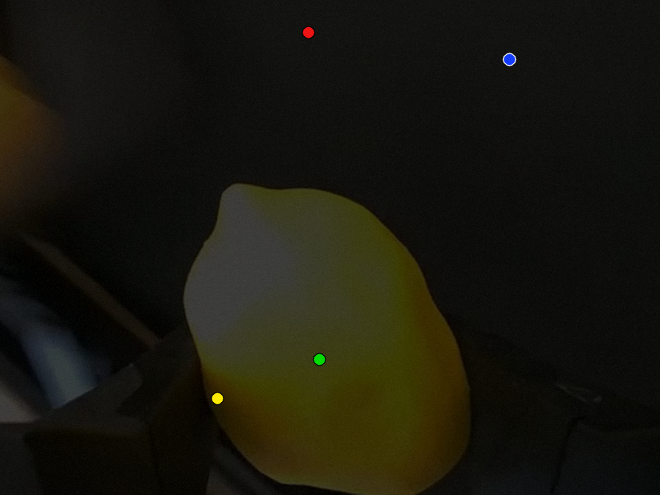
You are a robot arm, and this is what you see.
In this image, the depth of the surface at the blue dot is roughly fourteen centimetres.
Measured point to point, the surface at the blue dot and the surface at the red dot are seven centimetres apart.
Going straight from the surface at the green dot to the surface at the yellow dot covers two centimetres.
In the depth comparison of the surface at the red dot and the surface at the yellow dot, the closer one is the surface at the yellow dot.
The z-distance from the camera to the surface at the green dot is seven centimetres.
